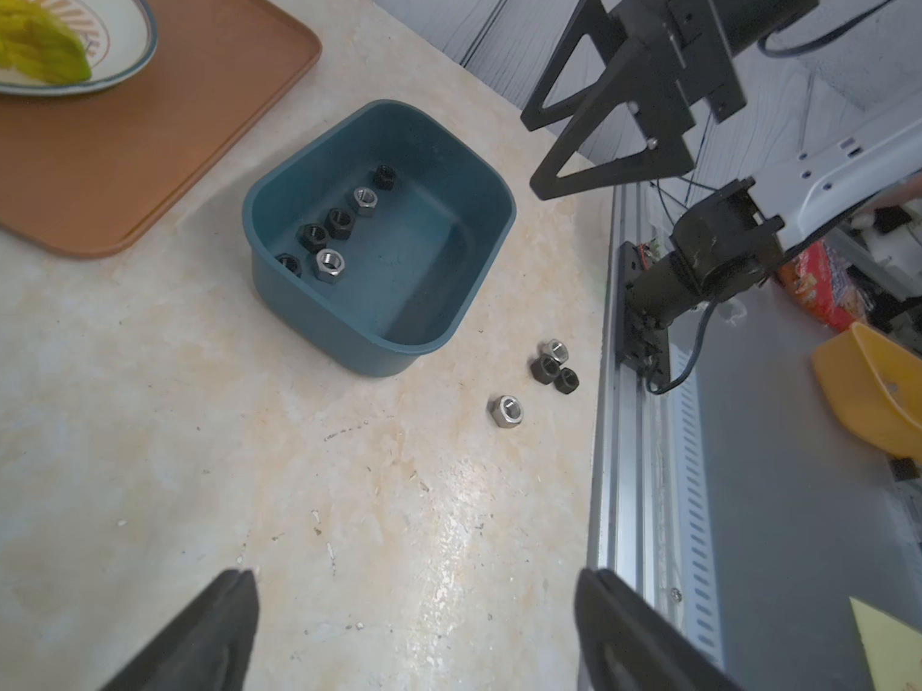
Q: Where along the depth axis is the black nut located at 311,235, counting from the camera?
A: I'd say 34.6 centimeters.
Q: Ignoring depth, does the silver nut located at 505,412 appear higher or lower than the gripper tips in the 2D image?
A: In the 2D image, the silver nut located at 505,412 appears higher than the gripper tips.
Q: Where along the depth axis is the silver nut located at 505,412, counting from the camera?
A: I'd say 33.3 centimeters.
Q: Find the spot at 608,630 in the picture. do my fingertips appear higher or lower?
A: In the picture, the fingertips appear higher than the spot at 608,630.
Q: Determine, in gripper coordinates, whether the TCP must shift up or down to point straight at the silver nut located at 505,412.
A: In the gripper frame, the vertical direction toward the silver nut located at 505,412 is down.
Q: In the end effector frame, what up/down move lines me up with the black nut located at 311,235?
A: Should be 1.2 centimeters up.
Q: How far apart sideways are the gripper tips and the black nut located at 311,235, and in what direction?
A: For the black nut located at 311,235: 7.8 centimeters left.
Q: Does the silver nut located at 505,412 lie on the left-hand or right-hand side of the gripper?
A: The answer is right.
